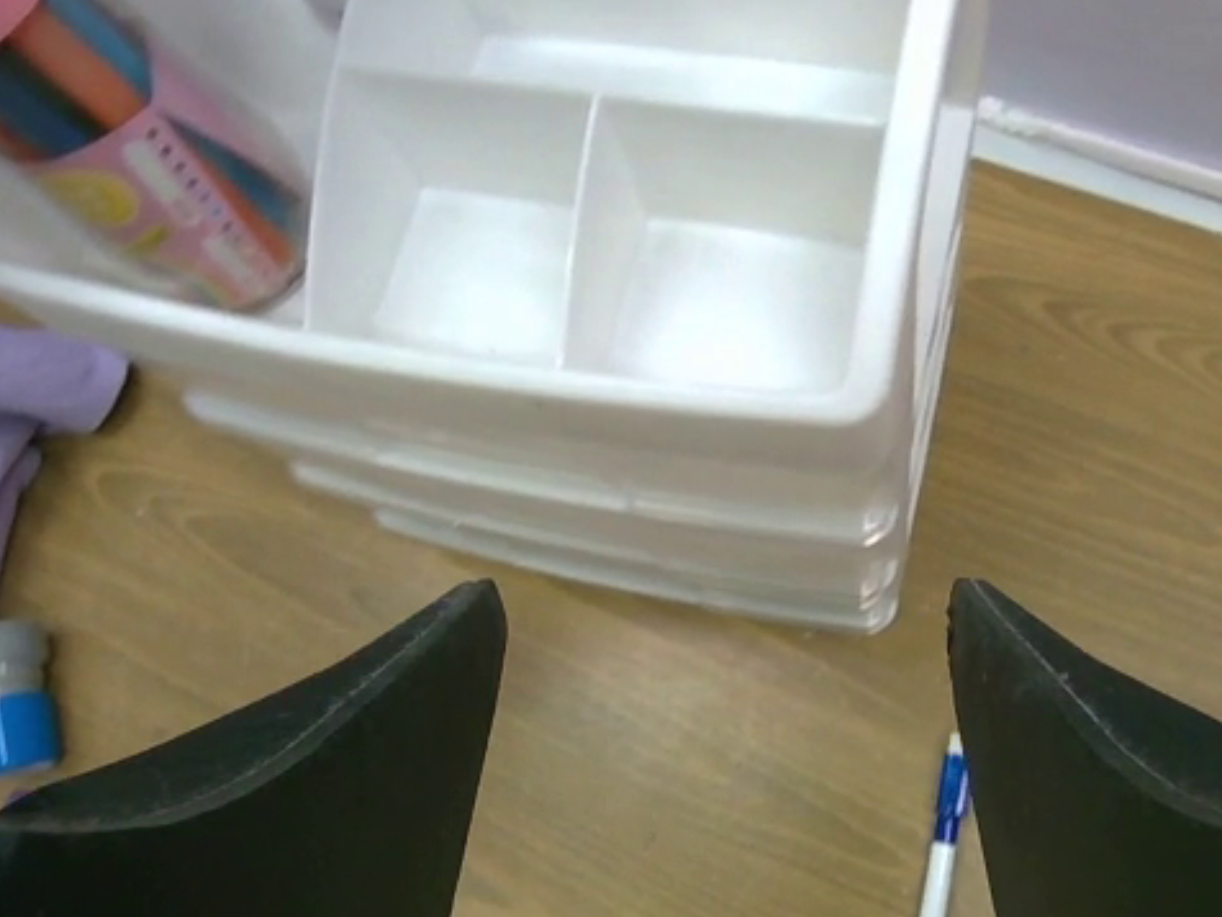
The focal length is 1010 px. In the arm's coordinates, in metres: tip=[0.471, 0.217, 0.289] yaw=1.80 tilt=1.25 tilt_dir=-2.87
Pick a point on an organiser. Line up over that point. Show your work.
Organiser: pixel (637, 109)
Spot straight below the gripper: (833, 773)
Offset right in the image ≈ -0.021 m
Offset up in the image ≈ 0.111 m
Image right, in the arm's axes = (cos(yaw), sin(yaw)) = (cos(1.80), sin(1.80)) = (-0.227, 0.974)
Image up, in the arm's axes = (-sin(yaw), cos(yaw)) = (-0.974, -0.227)
Move = offset right × image right + offset up × image up = -0.021 × (-0.227, 0.974) + 0.111 × (-0.974, -0.227) = (-0.103, -0.046) m
Goal = tip + move = (0.471, 0.217) + (-0.103, -0.046) = (0.368, 0.171) m
Distance to move = √((-0.103)² + (-0.046)²) = 0.113 m
Lined up already (within 0.02 m)? 0.113 ≥ 0.02, so no
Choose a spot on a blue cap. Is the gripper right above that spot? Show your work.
Blue cap: pixel (16, 725)
Spot straight below the gripper: (833, 773)
Offset right in the image ≈ -0.343 m
Offset up in the image ≈ 0.022 m
Image right, in the arm's axes = (cos(yaw), sin(yaw)) = (cos(1.80), sin(1.80)) = (-0.227, 0.974)
Image up, in the arm's axes = (-sin(yaw), cos(yaw)) = (-0.974, -0.227)
Move = offset right × image right + offset up × image up = -0.343 × (-0.227, 0.974) + 0.022 × (-0.974, -0.227) = (0.056, -0.339) m
Goal = tip + move = (0.471, 0.217) + (0.056, -0.339) = (0.527, -0.122) m
Distance to move = √(0.056² + (-0.339)²) = 0.344 m
Lined up (within 0.02 m)? 0.344 ≥ 0.02, so no
